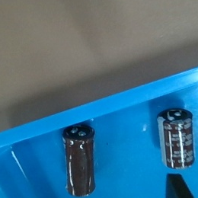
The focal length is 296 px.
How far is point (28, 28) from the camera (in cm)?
26.0
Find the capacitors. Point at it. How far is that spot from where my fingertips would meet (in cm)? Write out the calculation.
Where the fingertips would meet: at (80, 189), depth ≈ 16.4 cm
Capacitors: at (79, 160), depth ≈ 26.2 cm
Forward = object depth - fingertip depth = 26.2 - 16.4 = 9.8 cm
Right of the fingertips ≈ -0.6 cm
Down from the fingertips ≈ 1.1 cm
Straight-line distance = √(forward² + right² + down²) = √(9.8² + (-0.6)² + 1.1²) = 9.9 cm
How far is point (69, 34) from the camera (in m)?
0.258
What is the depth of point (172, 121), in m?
0.245
